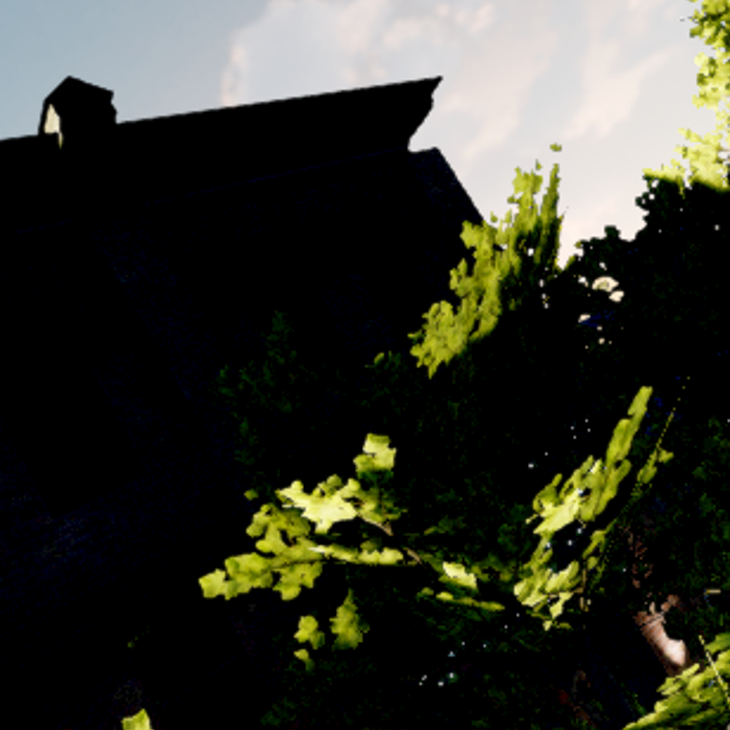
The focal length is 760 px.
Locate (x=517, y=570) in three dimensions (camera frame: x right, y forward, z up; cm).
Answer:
(96, 467, -129)

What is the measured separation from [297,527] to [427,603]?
964 mm

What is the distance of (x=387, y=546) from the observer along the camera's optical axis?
16.3 ft

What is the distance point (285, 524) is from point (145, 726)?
4.57ft

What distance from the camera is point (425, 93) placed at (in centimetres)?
1216

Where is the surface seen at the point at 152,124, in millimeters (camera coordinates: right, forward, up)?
(-2500, 9190, 2841)

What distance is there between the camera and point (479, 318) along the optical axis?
19.1ft

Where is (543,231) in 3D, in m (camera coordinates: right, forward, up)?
(1.43, 5.96, 1.05)

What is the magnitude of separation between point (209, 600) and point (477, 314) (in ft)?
14.8

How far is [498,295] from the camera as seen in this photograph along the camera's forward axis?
218 inches

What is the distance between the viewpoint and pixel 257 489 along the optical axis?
475 centimetres

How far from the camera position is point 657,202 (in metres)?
8.45

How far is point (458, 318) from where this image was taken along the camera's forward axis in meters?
5.10

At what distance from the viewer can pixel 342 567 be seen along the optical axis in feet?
22.8

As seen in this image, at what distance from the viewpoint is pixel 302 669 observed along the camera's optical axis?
6.93 meters
